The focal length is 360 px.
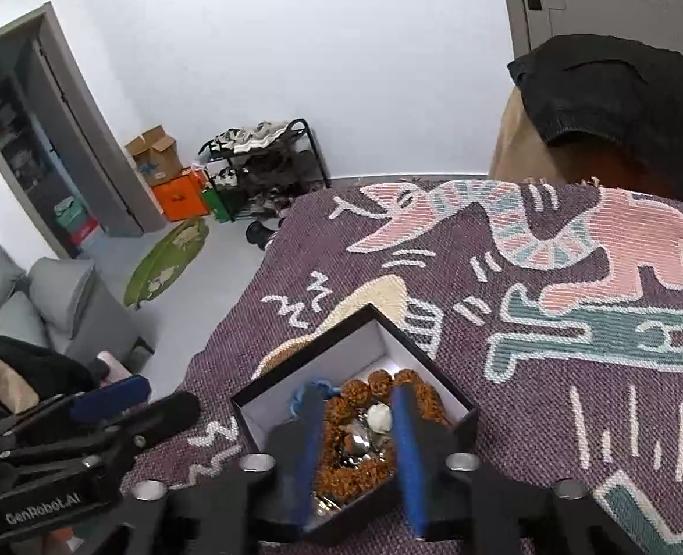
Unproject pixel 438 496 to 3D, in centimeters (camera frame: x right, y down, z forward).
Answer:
(2.2, 4.9, 6.8)

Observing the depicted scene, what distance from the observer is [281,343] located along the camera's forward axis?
31.5 centimetres

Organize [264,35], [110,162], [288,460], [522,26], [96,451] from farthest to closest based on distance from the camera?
[110,162]
[264,35]
[522,26]
[96,451]
[288,460]

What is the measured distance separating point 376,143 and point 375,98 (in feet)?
0.816

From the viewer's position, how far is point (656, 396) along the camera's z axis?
17.2cm

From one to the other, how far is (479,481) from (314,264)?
32.6 cm

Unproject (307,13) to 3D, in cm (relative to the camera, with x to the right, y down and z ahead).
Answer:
(-16.6, -120.0, 129.4)

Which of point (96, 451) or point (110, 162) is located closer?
point (96, 451)

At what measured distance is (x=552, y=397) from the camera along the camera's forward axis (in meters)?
0.207

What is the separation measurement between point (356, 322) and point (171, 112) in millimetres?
2310

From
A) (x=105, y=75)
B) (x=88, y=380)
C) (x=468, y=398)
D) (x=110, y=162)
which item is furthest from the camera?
(x=110, y=162)

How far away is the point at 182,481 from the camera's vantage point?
23.6cm

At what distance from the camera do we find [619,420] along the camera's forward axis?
17.4cm

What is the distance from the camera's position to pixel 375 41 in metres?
1.317

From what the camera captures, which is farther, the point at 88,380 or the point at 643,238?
the point at 88,380

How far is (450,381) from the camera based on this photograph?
185 mm

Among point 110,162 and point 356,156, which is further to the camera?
point 110,162

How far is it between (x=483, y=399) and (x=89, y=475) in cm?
23.3

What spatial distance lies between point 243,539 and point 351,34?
1.700 m

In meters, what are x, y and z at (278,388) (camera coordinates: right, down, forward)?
(-0.043, 0.074, 0.231)

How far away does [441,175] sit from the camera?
5.642 feet

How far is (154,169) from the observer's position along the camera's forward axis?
2.176m

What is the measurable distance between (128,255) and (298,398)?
8.879 feet
